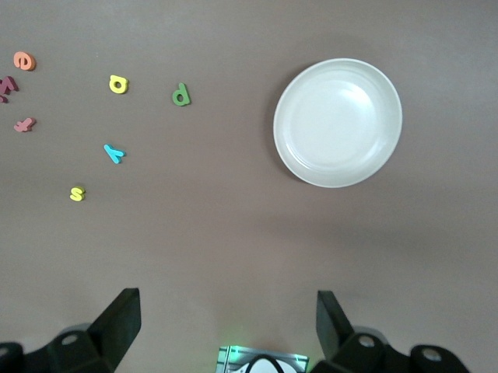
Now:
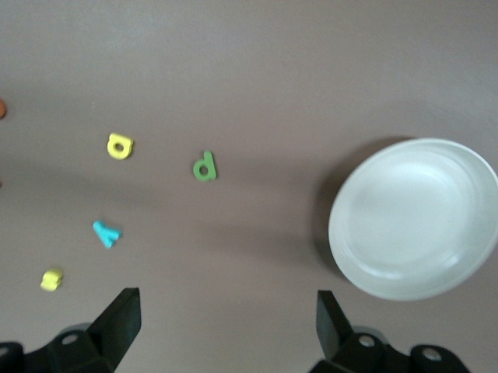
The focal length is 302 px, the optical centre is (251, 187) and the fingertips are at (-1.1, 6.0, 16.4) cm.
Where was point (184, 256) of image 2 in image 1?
[172, 166]
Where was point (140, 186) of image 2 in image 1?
[135, 113]
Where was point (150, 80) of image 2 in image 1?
[135, 32]
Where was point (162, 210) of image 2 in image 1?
[153, 131]
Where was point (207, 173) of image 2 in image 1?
[182, 100]
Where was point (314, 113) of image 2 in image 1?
[256, 47]
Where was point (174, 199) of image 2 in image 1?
[161, 122]
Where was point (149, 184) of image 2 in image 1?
[142, 112]
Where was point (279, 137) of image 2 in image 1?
[232, 68]
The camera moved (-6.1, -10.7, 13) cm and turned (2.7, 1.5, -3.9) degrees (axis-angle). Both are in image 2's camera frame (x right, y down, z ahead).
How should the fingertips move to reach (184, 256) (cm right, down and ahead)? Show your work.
In image 1: (172, 166)
Lens distortion: small
Without the rotation = (172, 166) rotated by (-2.7, -1.5, 3.9) degrees = (165, 175)
Disparity in y = 175 − 256 = -81 px
Pixels from centre = 175 − 187 = -12 px
Depth = (focal length × move down − pixels from centre × move ahead) / disparity = (302 × (-10.7) − (-12) × 13) / (-81) = (-3231.4 − (-156)) / (-81) = -3075.4 / (-81) = 38.0 cm
Right of the camera = (x − centre x) × depth / focal length = (184 − 251) × 38.0 / 302 = -8.4 cm
Down from the camera = (y − centre y) × depth / focal length = (256 − 187) × 38.0 / 302 = 8.7 cm
From the fingertips = (right, down, depth) − fingertips = (-8.4, 8.7, 38.0) − (-1.1, 6.0, 16.4) = (-7.3, 2.7, 21.6) cm
Between the fingers? no
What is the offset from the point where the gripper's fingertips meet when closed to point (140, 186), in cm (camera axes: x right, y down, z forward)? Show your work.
In image 1: (135, 113)
Lens distortion: small
Without the rotation = (135, 113) rotated by (-2.7, -1.5, 3.9) degrees = (132, 119)
Disparity in y = 119 − 186 = -67 px
Pixels from centre = 119 − 187 = -68 px
Depth = (focal length × move down − pixels from centre × move ahead) / disparity = (302 × (-10.7) − (-68) × 13) / (-67) = (-3231.4 − (-884)) / (-67) = -2347.4 / (-67) = 35.0 cm
Right of the camera = (x − centre x) × depth / focal length = (140 − 251) × 35.0 / 302 = -12.9 cm
Down from the camera = (y − centre y) × depth / focal length = (186 − 187) × 35.0 / 302 = -0.1 cm
From the fingertips = (right, down, depth) − fingertips = (-12.9, -0.1, 35.0) − (-1.1, 6.0, 16.4) = (-11.8, -6.1, 18.6) cm
Between the fingers? no
